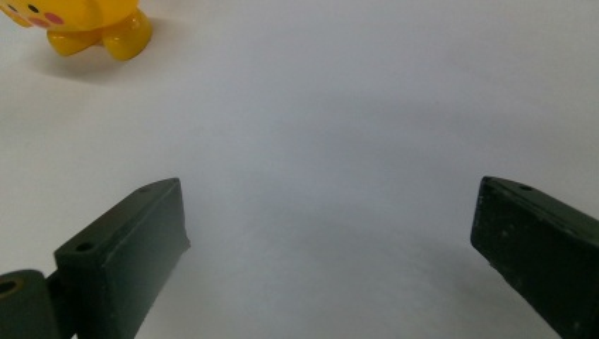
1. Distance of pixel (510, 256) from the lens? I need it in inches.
Approximately 3.0 inches
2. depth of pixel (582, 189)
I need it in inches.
Approximately 4.7 inches
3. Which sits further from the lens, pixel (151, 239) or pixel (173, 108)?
Pixel (173, 108)
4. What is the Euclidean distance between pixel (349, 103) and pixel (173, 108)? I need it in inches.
Approximately 4.3 inches
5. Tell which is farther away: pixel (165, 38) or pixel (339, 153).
Pixel (165, 38)
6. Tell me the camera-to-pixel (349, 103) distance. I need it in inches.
Approximately 6.4 inches
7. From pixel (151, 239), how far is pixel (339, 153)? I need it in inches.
Approximately 3.8 inches
